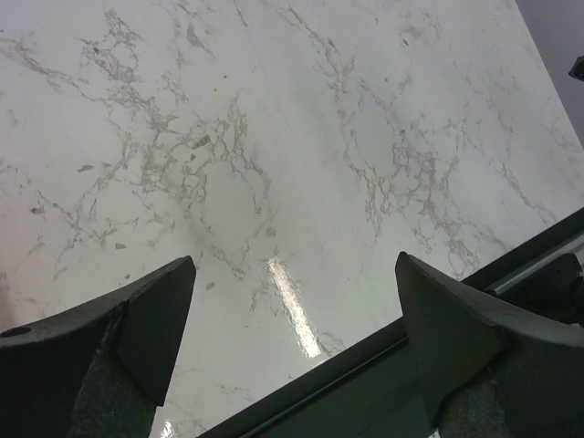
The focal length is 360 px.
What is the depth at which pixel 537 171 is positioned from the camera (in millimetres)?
589

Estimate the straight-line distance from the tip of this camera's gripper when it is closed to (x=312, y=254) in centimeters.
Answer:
29.6

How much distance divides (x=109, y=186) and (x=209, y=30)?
0.763 feet

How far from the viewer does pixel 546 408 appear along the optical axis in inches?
2.44

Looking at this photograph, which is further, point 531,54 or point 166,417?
point 531,54

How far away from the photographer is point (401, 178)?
50.1cm

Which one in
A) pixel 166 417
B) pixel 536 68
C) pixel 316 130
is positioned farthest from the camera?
pixel 536 68

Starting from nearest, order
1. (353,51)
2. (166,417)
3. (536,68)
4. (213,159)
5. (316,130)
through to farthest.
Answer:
(166,417), (213,159), (316,130), (353,51), (536,68)

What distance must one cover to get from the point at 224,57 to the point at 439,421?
454 mm

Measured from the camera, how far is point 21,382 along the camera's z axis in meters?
0.057

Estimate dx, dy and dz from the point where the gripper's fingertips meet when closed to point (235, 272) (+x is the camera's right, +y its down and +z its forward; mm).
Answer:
(-69, 41, 261)

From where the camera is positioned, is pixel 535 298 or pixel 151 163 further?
pixel 535 298

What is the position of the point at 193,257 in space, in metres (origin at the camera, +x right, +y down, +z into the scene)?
(-0.116, 0.042, 0.399)

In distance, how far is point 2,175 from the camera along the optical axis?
0.355 m

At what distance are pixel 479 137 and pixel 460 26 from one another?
0.194m

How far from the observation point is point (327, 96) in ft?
1.594

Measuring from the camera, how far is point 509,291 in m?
0.524

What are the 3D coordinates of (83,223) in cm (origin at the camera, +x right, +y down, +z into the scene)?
(-22.3, 0.3, 37.0)

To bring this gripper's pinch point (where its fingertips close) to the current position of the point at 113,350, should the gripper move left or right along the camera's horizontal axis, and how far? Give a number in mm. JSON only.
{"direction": "left", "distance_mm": 43}

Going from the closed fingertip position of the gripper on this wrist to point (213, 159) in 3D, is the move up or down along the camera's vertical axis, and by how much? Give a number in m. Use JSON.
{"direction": "up", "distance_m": 0.091}

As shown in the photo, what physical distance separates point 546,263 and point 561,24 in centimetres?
44.8

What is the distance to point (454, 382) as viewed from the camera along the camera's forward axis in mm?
95

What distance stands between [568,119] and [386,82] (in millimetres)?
376

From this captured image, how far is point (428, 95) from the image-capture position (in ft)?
1.778

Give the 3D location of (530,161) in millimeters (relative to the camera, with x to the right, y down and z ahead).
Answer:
(388, -99, 588)

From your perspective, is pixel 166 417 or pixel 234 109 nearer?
pixel 166 417

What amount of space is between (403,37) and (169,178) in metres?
0.412
